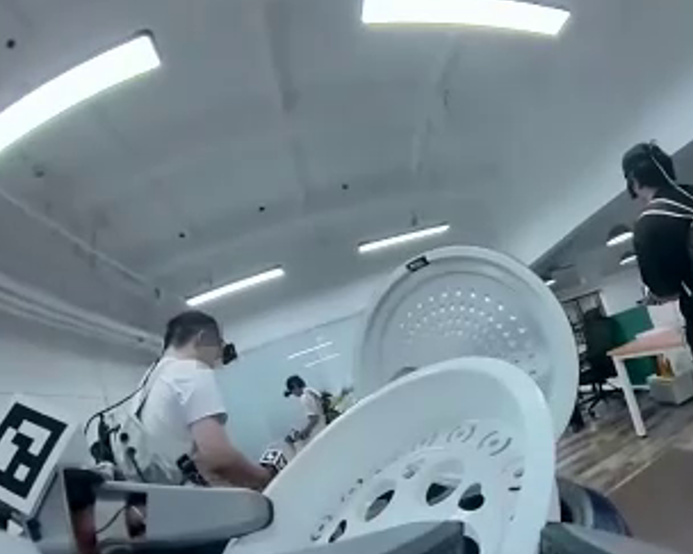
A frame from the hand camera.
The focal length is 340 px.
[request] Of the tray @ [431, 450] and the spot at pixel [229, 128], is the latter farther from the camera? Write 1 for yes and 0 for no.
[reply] 1
